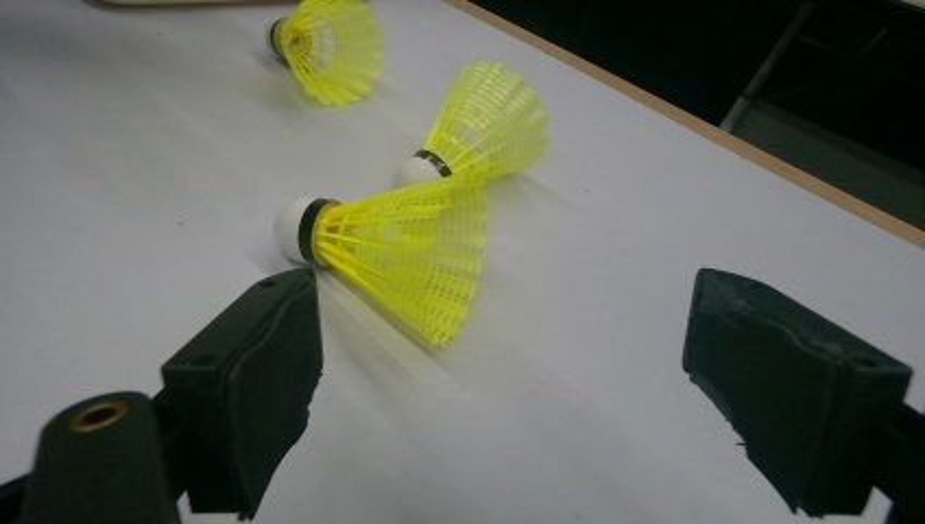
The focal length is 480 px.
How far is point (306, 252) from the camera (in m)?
0.18
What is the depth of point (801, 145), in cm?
144.2
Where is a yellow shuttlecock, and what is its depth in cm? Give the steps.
Location: (326, 40)
Endpoints: (278, 52), (380, 52)
Apparent span = 380 - 278 = 102 px
Physical span ≈ 6.3 cm
Distance from the camera = focal length × physical span / apparent span = 480 × 6.3 / 102 = 29.6 cm
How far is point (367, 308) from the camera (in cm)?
18.6
